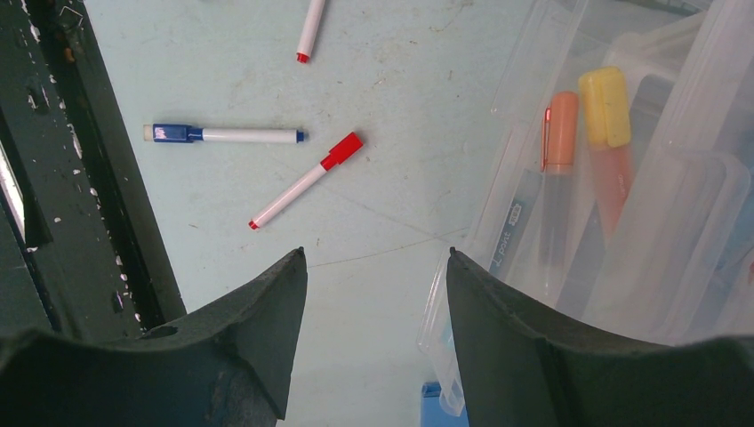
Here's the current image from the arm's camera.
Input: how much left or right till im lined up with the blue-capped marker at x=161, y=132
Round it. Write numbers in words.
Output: left: fifteen centimetres
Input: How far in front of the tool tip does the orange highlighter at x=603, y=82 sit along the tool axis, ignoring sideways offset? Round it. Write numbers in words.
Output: eleven centimetres
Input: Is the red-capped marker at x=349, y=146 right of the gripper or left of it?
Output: left
